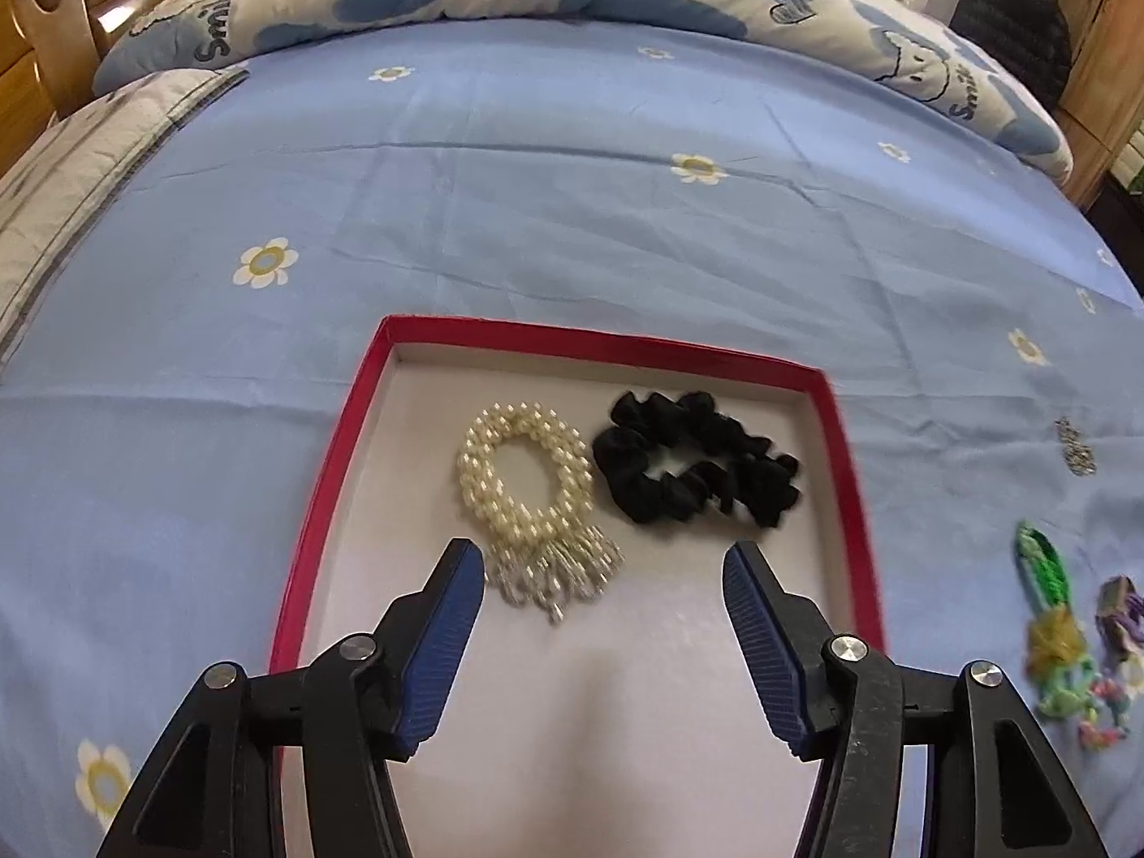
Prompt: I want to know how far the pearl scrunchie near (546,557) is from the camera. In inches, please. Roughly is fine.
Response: About 7in.

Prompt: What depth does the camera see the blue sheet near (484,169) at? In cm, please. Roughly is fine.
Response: About 32cm.

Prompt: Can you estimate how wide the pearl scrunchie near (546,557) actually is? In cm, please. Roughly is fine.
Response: About 4cm.

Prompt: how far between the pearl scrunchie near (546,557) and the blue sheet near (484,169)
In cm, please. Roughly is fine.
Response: About 28cm.

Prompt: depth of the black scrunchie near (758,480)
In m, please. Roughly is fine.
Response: About 0.19m.

